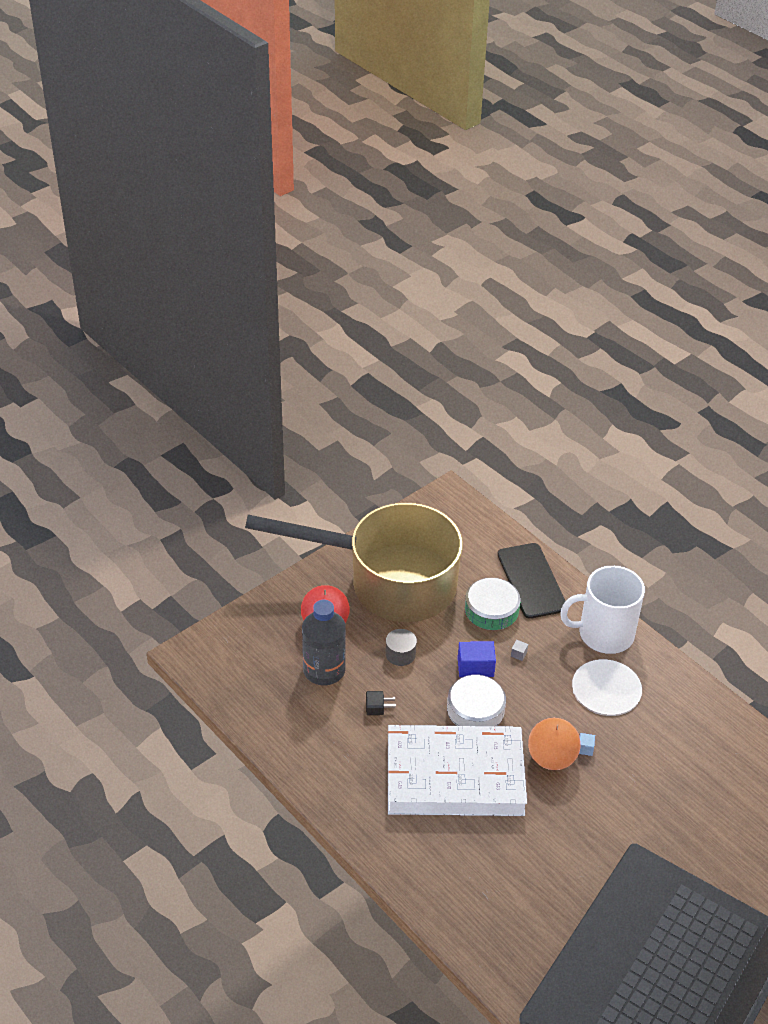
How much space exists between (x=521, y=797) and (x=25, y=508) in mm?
1776

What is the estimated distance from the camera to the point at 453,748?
83.65 inches

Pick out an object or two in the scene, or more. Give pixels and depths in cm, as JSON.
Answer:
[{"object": "block", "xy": [476, 659], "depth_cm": 222.8}, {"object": "bottle", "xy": [324, 644], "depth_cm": 217.1}]

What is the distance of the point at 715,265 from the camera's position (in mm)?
4193

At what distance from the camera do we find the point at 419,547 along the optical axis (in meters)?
2.437

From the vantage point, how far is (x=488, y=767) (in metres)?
2.103

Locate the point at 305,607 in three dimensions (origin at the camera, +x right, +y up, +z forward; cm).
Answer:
(-11.9, -14.5, 227.6)

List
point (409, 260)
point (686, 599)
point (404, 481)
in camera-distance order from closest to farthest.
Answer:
point (686, 599), point (404, 481), point (409, 260)

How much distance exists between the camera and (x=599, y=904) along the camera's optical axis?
1.976m

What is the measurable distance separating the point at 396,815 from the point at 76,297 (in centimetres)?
217.8

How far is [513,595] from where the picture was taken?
2326 mm

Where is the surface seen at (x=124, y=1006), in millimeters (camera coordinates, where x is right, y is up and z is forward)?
(-453, -863, 2615)

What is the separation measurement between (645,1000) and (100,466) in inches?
82.39

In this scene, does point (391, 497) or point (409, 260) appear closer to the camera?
point (391, 497)

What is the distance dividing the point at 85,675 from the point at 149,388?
911 mm

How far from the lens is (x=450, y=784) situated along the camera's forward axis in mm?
2082

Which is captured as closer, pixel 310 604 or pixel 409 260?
pixel 310 604

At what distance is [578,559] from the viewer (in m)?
3.389
